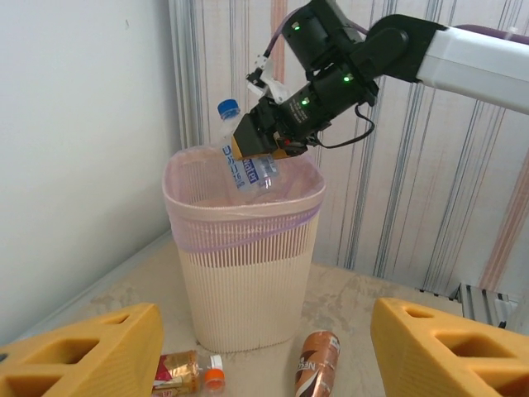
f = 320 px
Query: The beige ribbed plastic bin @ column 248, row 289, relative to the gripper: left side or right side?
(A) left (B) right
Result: A
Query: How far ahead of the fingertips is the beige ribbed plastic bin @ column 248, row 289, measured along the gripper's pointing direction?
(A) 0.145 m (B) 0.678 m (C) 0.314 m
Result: C
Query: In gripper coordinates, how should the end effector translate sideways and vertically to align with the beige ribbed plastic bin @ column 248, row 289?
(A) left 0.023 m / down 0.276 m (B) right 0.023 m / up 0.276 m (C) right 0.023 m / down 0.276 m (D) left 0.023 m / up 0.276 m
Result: A
